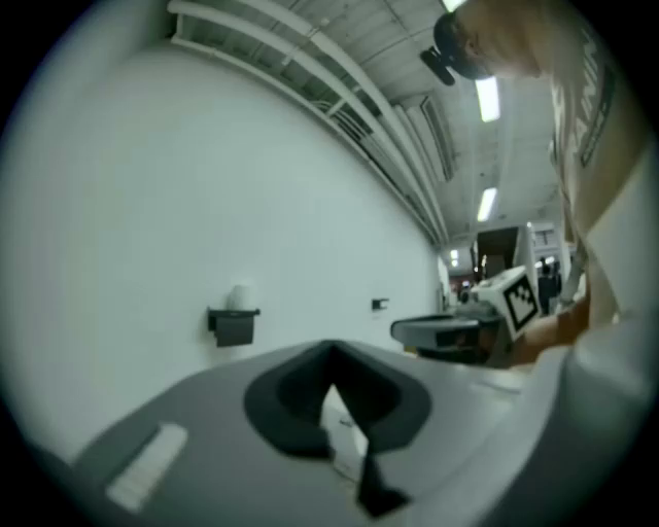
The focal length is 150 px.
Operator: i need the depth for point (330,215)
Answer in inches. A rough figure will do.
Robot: Its depth is about 39 in.
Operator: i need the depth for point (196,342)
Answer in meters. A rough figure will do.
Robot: It's about 0.42 m away.
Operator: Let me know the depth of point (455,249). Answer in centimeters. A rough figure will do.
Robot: 427 cm from the camera.
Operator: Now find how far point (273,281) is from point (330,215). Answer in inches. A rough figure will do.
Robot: Close to 22 in.
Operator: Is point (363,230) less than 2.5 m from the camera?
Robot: yes
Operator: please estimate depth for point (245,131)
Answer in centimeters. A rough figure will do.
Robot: Approximately 60 cm.
